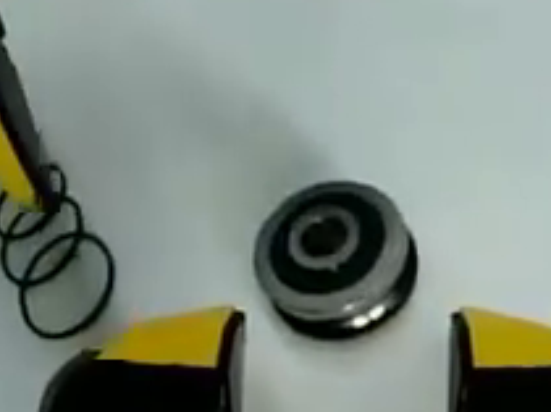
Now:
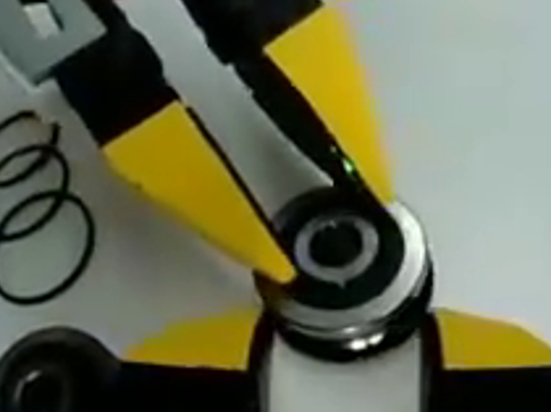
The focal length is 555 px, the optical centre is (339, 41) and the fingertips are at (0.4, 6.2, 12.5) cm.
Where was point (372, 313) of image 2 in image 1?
[361, 293]
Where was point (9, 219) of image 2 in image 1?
[33, 265]
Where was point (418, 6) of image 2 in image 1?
[376, 9]
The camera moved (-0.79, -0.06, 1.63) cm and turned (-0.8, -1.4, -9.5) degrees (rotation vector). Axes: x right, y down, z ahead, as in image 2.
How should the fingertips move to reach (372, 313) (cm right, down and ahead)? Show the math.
In image 1: (361, 293)
Lens distortion: noticeable, but triangulation still works here
Without the rotation = (361, 293) rotated by (0.8, 1.4, 9.5) degrees = (333, 285)
Parallax in x = 333 - 372 = -39 px
Pixels from centre = 333 - 339 = -6 px
Depth = (focal length * move right - pixels from centre * move ahead) / parallax = (555 * (-0.79) - (-6) * 1.63) / (-39) = (-438.45 - (-9.78)) / (-39) = -428.67 / (-39) = 11.0 cm
Right of the camera ≈ 0.7 cm
Down from the camera ≈ 5.9 cm
Offset = (right, down, depth) - fingertips = (0.7, 5.9, 11.0) - (0.4, 6.2, 12.5) = (0.3, -0.3, -1.5) cm
Between the fingers? yes
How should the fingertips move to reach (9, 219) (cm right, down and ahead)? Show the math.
In image 1: (33, 265)
Lens distortion: noticeable, but triangulation still works here
Without the rotation = (33, 265) rotated by (0.8, 1.4, 9.5) degrees = (20, 202)
Parallax in y = 202 - 219 = -17 px
Pixels from centre = 202 - 41 = 161 px
Depth = (focal length * move down - pixels from centre * move ahead) / parallax = (555 * (-0.06) - 161 * 1.63) / (-17) = (-33.3 - 262.43) / (-17) = -295.73 / (-17) = 17.4 cm
Right of the camera ≈ -12.4 cm
Down from the camera ≈ 6.6 cm
Offset = (right, down, depth) - fingertips = (-12.4, 6.6, 17.4) - (0.4, 6.2, 12.5) = (-12.8, 0.4, 4.9) cm
Between the fingers? no
